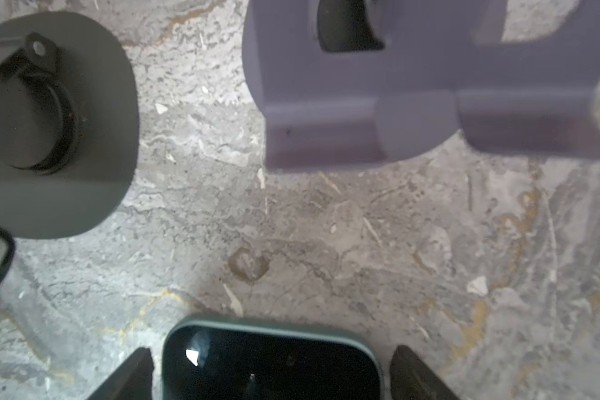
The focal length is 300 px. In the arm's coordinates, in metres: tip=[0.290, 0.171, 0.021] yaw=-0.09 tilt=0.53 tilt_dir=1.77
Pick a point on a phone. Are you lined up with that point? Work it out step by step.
Phone: pixel (272, 392)
Spot straight below the gripper: (276, 363)
Offset right in the image ~ -0.002 m
Offset up in the image ~ -0.009 m
Image right, in the arm's axes = (cos(yaw), sin(yaw)) = (cos(-0.09), sin(-0.09)) = (0.996, -0.090)
Image up, in the arm's axes = (-sin(yaw), cos(yaw)) = (0.090, 0.996)
Move = offset right * image right + offset up * image up = -0.002 * (0.996, -0.090) + (-0.009) * (0.090, 0.996) = (-0.003, -0.009) m
New position = tip + move = (0.290, 0.171) + (-0.003, -0.009) = (0.287, 0.162) m
Length of the move = sqrt((-0.003)**2 + (-0.009)**2) = 0.009 m
Lined up (within 0.02 m)? 0.009 < 0.02, so yes
